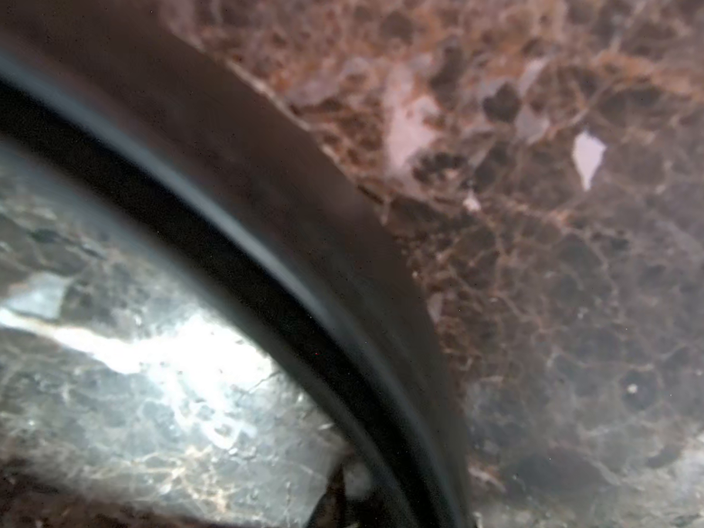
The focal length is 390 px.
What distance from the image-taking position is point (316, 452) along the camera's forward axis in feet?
0.291

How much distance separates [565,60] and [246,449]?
0.094 m

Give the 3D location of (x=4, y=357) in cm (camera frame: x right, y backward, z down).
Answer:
(-7.0, -8.6, 1.8)

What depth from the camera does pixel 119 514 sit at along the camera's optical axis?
0.099 meters

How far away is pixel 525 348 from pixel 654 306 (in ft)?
0.085

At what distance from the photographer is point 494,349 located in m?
0.078

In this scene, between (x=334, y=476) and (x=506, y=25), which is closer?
(x=506, y=25)

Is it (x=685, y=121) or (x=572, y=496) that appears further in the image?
(x=572, y=496)

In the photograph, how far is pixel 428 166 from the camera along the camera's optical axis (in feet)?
0.222

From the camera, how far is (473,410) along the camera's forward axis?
0.271ft

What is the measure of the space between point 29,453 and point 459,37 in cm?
11.9

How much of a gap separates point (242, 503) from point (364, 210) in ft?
0.241

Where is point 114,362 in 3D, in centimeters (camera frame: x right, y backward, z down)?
(-4.8, -8.4, 1.9)

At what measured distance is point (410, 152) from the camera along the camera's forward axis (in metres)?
0.067

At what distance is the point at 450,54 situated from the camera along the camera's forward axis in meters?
0.062

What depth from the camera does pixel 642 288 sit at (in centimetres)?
7.1

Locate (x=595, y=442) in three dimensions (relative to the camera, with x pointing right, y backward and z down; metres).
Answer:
(0.055, -0.084, 0.038)

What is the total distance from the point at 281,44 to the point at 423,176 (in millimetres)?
29

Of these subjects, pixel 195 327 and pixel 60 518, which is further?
pixel 60 518

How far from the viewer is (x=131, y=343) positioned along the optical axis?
3.24 inches

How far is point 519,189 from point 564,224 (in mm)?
11
